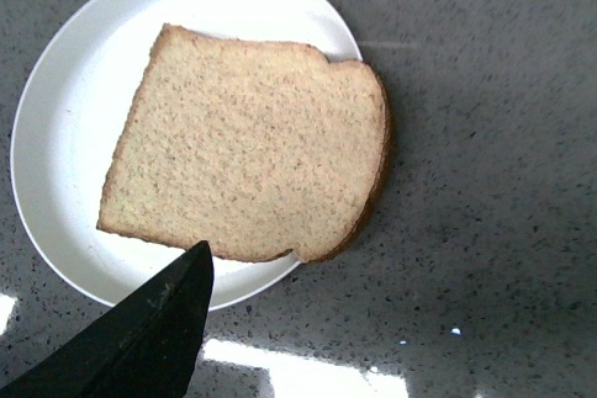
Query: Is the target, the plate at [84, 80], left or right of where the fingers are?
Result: Easy: left.
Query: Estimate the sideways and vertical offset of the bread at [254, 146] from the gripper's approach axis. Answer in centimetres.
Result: You'd move 6.1 cm to the left and 4.7 cm down.
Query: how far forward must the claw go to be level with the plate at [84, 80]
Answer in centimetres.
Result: It's 18.1 cm.
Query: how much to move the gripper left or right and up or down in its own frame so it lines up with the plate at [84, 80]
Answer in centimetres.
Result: The in-plane displacement from the gripper axis to the plate at [84, 80] amounts to 16.8 cm to the left and 3.7 cm down.
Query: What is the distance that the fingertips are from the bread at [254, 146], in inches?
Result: It's 5.8 in.
